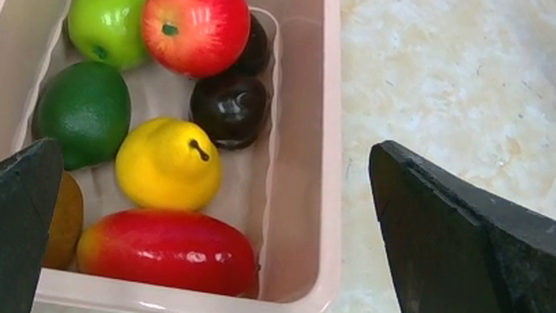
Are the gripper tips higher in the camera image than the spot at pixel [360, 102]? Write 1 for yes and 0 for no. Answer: 0
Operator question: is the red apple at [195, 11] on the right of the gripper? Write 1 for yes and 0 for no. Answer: 0
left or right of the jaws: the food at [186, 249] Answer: left
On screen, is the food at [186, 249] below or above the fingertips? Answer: below
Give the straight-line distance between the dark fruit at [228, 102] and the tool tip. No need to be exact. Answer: about 25 cm
